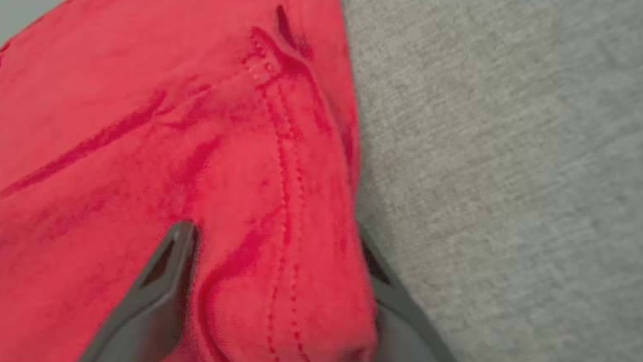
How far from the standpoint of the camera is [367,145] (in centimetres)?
10.6

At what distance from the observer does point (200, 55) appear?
0.137 metres

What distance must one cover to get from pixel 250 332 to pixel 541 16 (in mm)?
100

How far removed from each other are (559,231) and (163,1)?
0.560 feet

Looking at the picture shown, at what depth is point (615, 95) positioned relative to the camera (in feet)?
0.306

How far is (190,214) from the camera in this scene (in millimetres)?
112

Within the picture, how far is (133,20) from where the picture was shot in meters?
0.178

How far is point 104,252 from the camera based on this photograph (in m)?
0.116

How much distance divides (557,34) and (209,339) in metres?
0.106

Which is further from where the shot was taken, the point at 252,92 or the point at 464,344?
the point at 252,92

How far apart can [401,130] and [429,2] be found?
41 mm

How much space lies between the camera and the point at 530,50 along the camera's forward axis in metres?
0.104

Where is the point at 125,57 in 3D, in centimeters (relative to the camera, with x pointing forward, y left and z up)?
(16.3, 8.1, 5.2)

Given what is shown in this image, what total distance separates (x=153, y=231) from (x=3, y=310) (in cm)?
6.4

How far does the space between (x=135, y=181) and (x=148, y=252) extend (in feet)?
0.080

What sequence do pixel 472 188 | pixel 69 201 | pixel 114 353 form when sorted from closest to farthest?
pixel 114 353, pixel 472 188, pixel 69 201

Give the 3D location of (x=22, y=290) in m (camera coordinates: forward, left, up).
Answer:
(0.120, 0.099, -0.036)

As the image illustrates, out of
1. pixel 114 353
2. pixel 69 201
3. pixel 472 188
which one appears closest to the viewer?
pixel 114 353

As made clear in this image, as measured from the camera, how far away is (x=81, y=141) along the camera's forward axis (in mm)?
137

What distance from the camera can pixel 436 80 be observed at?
0.108 m

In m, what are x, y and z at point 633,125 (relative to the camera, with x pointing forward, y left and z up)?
(0.090, -0.060, 0.011)

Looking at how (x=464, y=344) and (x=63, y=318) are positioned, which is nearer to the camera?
(x=464, y=344)

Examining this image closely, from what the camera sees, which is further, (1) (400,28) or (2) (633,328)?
(1) (400,28)
